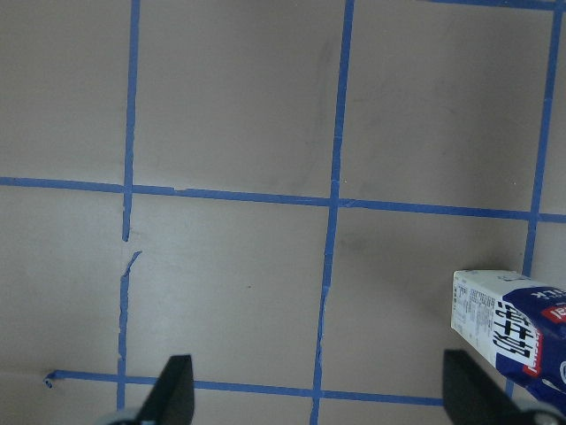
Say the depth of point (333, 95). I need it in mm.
Estimated at 476 mm.
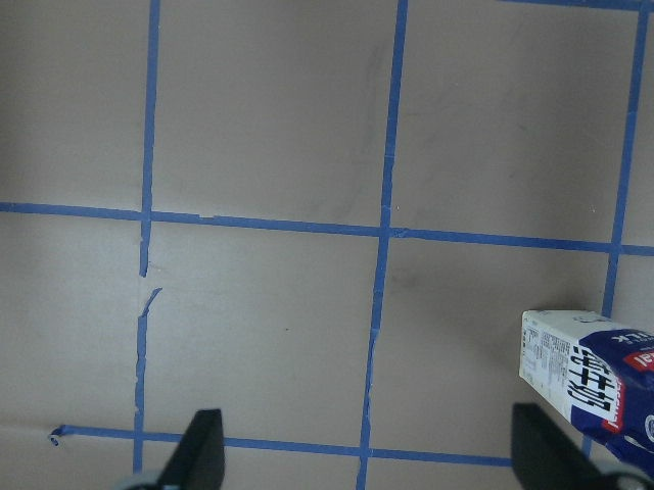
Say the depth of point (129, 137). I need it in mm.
Estimated at 481 mm.
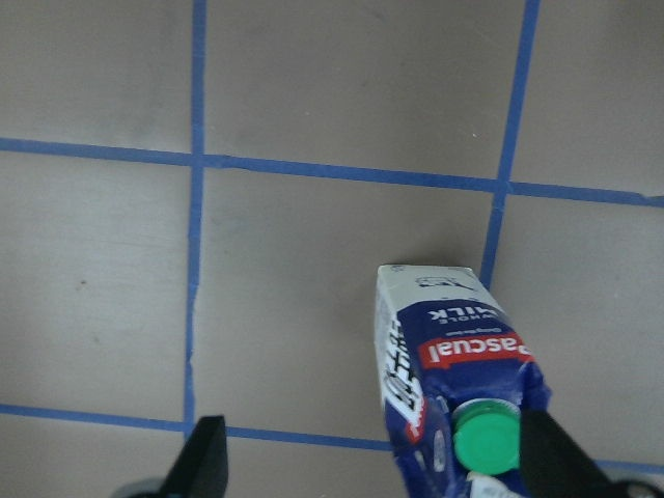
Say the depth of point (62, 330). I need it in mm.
Estimated at 417 mm.
